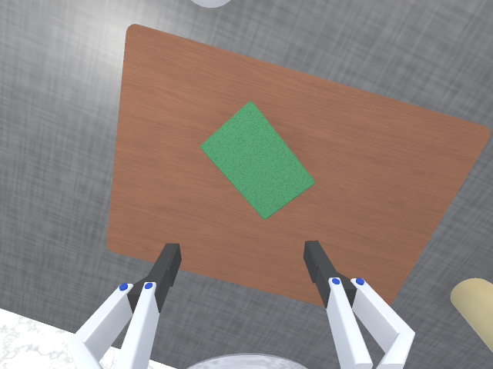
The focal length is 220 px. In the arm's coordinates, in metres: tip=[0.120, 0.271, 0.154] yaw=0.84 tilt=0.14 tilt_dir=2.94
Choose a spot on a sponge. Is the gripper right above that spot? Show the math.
Sponge: at (257, 161)
Spot straight below the gripper: (248, 202)
Error right in the image ≈ 0.011 m
Error up in the image ≈ 0.060 m
Image right, in the arm's axes = (cos(yaw), sin(yaw)) = (cos(0.84), sin(0.84)) = (0.667, 0.745)
Image up, in the arm's axes = (-sin(yaw), cos(yaw)) = (-0.745, 0.667)
Move = error right × image right + error up × image up = 0.011 × (0.667, 0.745) + 0.060 × (-0.745, 0.667) = (-0.037, 0.048) m
Goal = tip + move = (0.120, 0.271) + (-0.037, 0.048) = (0.083, 0.319) m
Length of the move = √((-0.037)² + 0.048²) = 0.061 m
Lined up (within 0.02 m)? 0.061 ≥ 0.02, so no
